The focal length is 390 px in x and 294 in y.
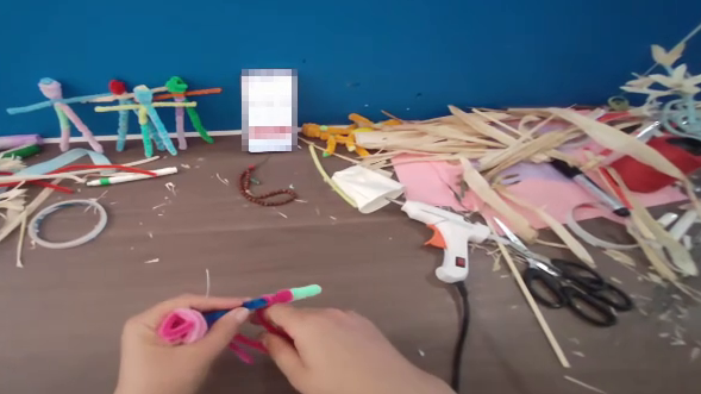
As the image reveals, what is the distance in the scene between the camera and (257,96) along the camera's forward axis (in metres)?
0.487

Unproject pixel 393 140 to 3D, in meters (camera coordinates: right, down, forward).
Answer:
(0.058, -0.115, 0.598)

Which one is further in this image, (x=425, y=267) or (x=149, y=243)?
(x=425, y=267)

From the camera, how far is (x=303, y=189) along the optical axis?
0.518m

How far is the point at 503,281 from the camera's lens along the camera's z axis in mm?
486

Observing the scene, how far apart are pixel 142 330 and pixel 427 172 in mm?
450

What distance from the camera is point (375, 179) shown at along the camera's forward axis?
52.2 cm

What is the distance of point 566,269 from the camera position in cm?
50.8

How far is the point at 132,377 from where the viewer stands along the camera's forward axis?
0.230m

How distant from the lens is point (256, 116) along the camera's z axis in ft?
1.633

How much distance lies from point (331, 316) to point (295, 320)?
25mm

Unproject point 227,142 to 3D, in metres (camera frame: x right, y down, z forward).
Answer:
(-0.187, -0.110, 0.554)

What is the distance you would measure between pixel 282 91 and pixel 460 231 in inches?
12.48

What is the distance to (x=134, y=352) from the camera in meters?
0.236

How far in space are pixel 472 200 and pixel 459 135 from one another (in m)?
0.149

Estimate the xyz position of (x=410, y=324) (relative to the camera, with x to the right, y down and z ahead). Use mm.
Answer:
(52, 165, 423)

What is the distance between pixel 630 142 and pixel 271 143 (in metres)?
0.472

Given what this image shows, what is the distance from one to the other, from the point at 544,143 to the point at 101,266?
62.8 centimetres

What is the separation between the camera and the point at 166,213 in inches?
17.59
